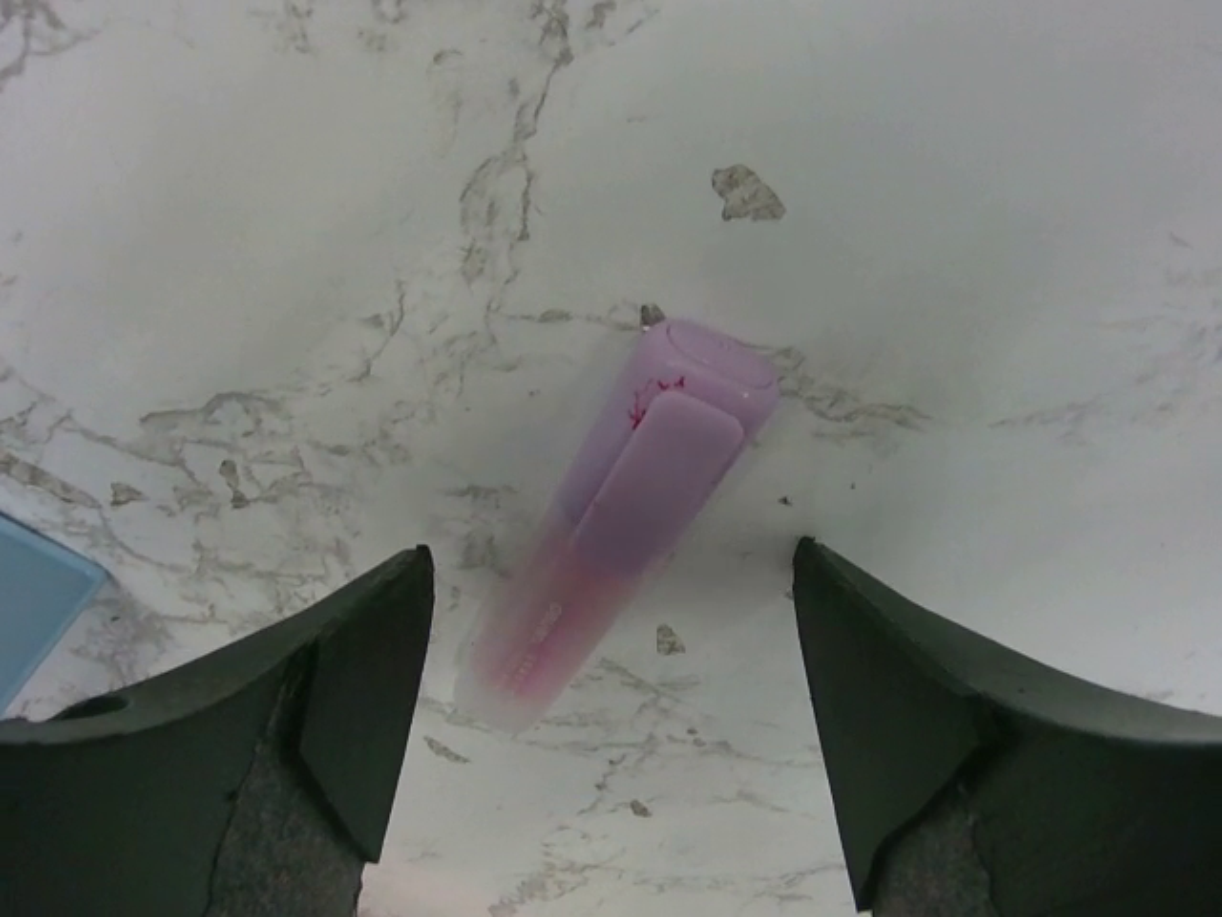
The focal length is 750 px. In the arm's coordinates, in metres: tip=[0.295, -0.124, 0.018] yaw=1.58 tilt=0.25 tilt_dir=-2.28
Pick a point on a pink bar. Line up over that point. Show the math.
Pink bar: at (621, 516)
Spot straight below the gripper: (613, 554)
Offset right in the image ~ 0.002 m
Offset up in the image ~ 0.016 m
Image right, in the arm's axes = (cos(yaw), sin(yaw)) = (cos(1.58), sin(1.58)) = (-0.009, 1.000)
Image up, in the arm's axes = (-sin(yaw), cos(yaw)) = (-1.000, -0.009)
Move = offset right * image right + offset up * image up = 0.002 * (-0.009, 1.000) + 0.016 * (-1.000, -0.009) = (-0.016, 0.002) m
New position = tip + move = (0.295, -0.124) + (-0.016, 0.002) = (0.279, -0.122) m
Length of the move = sqrt((-0.016)**2 + 0.002**2) = 0.016 m
Lined up before the move (within 0.02 m)? 0.016 < 0.02, so yes
